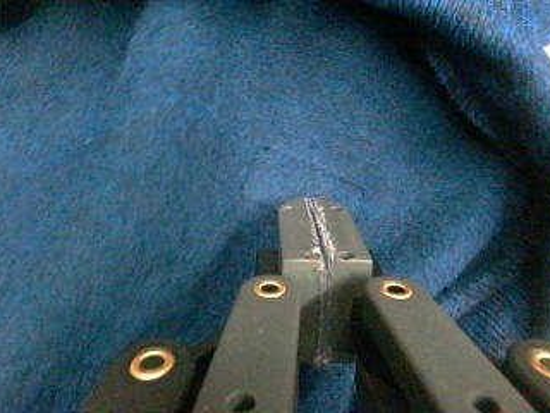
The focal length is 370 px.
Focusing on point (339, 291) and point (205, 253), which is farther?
point (205, 253)

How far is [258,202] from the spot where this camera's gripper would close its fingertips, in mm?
20

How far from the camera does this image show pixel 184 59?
0.14 metres

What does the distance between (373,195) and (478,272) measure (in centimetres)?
4.7

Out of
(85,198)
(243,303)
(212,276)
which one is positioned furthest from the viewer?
(85,198)

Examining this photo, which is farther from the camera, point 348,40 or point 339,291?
point 348,40

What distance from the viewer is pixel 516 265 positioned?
0.13 m

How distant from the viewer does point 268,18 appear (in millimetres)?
149

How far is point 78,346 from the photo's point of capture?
0.13 metres

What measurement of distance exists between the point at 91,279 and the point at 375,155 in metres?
0.12

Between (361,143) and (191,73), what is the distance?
7.2cm

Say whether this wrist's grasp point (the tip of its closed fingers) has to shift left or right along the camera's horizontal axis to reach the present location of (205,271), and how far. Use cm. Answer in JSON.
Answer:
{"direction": "left", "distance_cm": 3.2}

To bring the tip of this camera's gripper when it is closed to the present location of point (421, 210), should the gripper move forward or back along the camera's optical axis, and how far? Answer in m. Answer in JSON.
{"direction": "forward", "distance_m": 0.023}

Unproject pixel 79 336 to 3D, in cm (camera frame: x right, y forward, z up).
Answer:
(-6.9, 13.1, -4.6)

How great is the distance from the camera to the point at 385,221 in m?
0.13

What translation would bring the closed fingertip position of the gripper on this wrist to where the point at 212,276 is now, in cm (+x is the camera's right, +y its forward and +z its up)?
(-3.0, 0.6, -1.5)

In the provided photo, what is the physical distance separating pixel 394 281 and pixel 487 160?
93 millimetres

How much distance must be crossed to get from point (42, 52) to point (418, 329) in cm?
16.6

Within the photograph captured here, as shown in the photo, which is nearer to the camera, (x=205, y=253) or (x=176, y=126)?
(x=205, y=253)

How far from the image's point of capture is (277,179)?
0.420ft

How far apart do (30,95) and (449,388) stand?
0.17 metres

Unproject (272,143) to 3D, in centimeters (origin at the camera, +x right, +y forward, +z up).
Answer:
(-0.1, 14.2, 2.4)

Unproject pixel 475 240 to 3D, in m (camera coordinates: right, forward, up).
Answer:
(0.072, 0.133, -0.012)

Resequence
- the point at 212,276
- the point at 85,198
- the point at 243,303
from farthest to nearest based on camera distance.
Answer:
the point at 85,198 > the point at 212,276 > the point at 243,303

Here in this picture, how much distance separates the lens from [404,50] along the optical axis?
152 millimetres

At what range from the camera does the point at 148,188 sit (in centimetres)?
14.0

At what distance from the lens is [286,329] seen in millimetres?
62
